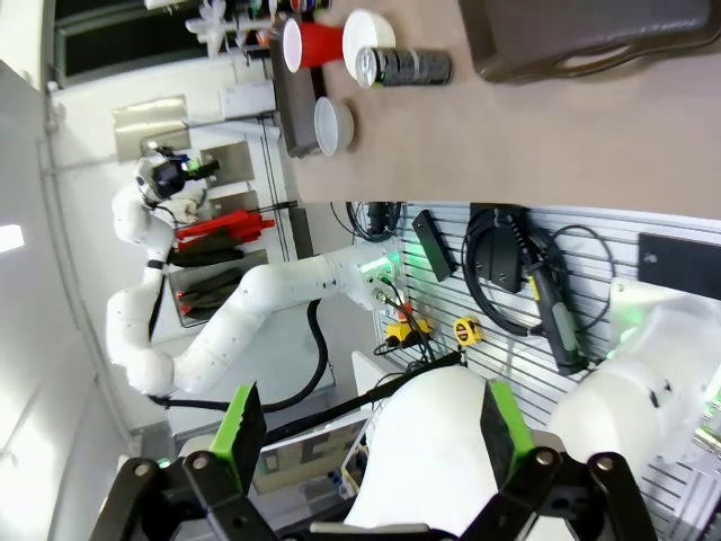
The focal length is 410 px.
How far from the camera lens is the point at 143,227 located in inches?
37.41

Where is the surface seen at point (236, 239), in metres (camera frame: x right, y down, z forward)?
(-1.331, -0.420, 4.176)

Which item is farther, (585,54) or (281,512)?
(281,512)

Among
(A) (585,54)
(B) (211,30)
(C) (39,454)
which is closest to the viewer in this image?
(A) (585,54)

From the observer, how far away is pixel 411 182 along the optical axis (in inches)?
24.53

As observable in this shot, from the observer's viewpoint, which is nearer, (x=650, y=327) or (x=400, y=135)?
(x=650, y=327)

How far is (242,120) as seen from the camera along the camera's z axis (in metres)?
4.160

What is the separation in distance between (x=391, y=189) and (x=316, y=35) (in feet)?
1.014

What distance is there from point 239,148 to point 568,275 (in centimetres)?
422.9

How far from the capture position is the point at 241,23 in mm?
2721

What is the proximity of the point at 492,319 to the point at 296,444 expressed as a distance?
2.509 feet

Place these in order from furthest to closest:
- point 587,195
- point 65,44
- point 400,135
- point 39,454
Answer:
1. point 65,44
2. point 39,454
3. point 400,135
4. point 587,195

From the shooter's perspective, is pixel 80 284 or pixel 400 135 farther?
pixel 80 284

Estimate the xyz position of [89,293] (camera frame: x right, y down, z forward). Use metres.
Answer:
(-2.956, 0.157, 3.747)

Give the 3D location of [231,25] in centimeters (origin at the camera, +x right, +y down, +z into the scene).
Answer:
(-103.8, -202.6, 270.2)

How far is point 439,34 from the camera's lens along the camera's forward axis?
0.457 metres

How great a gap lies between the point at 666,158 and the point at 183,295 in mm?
4481

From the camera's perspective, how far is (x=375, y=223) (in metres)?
1.006

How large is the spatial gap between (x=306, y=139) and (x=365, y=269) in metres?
0.365

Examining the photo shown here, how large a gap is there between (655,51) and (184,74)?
4779 millimetres

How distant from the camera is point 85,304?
3.738m

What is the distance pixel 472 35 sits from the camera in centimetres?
38.0

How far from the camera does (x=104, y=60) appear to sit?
3.480 meters
